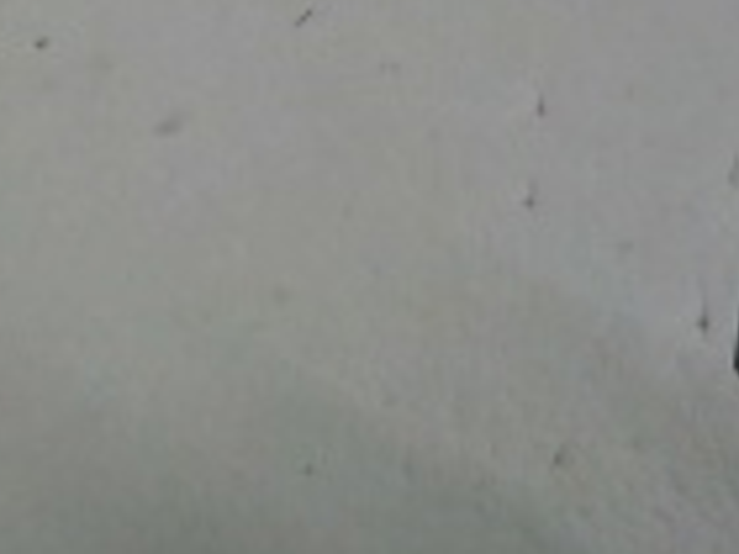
Given 2 inches, is point 50,393 nearer the camera than that? Reply YES or NO. NO
which one closer to camera, point 155,519 or point 551,171? point 155,519
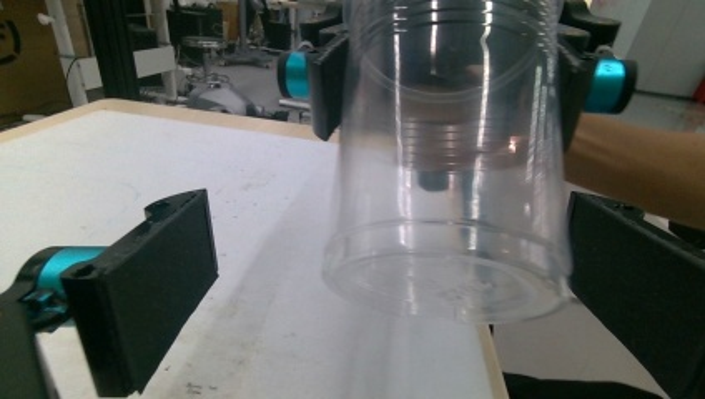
Given 20 inches, is point 419,378 nearer the camera than that? Reply YES or NO. YES
which one closer to camera, point 493,72 or point 4,276? point 493,72
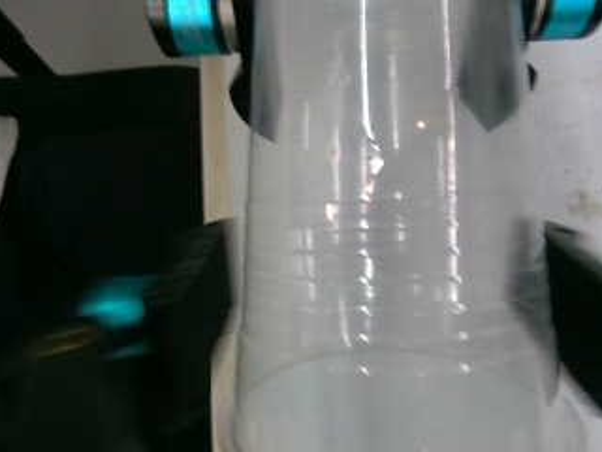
Given 10 inches, is point 136,185 nearer the camera than that? Reply YES or NO. NO
which one closer to camera, point 138,55 or point 192,48? point 192,48
